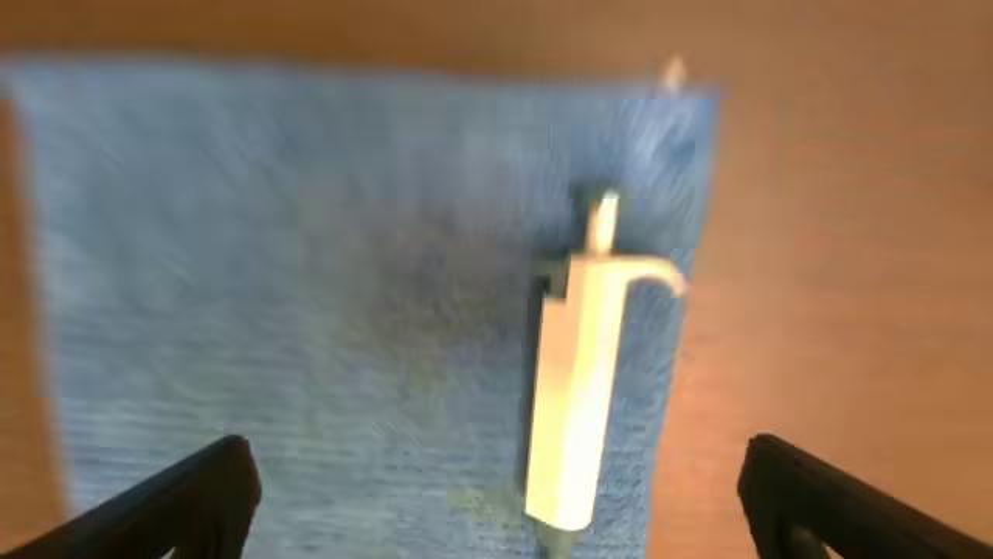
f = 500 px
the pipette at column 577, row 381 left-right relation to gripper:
right
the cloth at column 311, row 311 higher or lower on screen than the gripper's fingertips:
higher
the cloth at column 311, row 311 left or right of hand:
left
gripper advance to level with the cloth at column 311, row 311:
4in
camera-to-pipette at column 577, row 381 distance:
8in
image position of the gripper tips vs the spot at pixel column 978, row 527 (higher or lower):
higher
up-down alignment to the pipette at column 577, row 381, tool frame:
down by 2in
